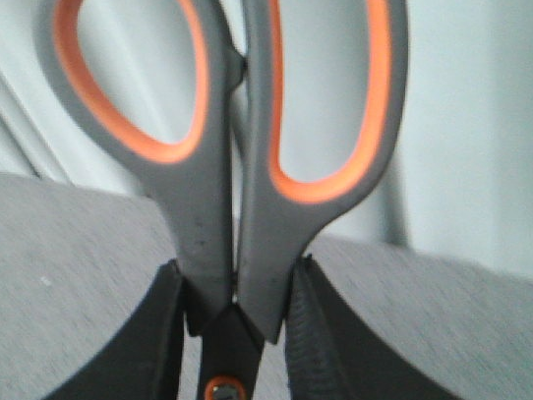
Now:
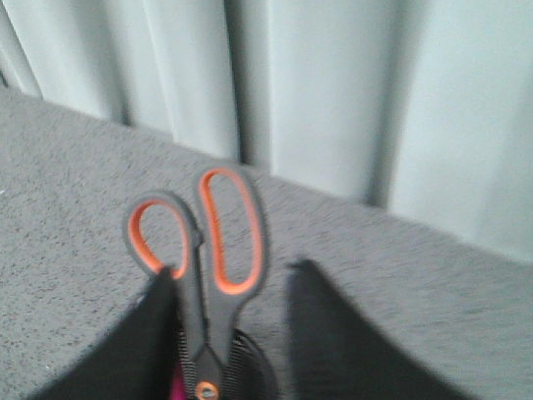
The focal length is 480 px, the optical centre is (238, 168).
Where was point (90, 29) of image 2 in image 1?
hidden
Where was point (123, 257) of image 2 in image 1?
hidden
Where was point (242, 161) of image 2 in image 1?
hidden
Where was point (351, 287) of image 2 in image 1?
[382, 332]
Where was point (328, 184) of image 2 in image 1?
[346, 229]
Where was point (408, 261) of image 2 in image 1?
[435, 299]
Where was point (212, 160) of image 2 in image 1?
hidden
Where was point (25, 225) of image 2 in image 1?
[66, 310]
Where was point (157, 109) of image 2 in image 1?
hidden
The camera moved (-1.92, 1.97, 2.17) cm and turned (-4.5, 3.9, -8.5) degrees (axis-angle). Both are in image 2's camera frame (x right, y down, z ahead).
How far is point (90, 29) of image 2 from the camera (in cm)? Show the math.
Match in image 1: hidden, so can't triangulate
Depth ≈ 48.9 cm
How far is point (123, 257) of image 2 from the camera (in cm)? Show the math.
Match in image 1: hidden, so can't triangulate
Depth ≈ 40.8 cm
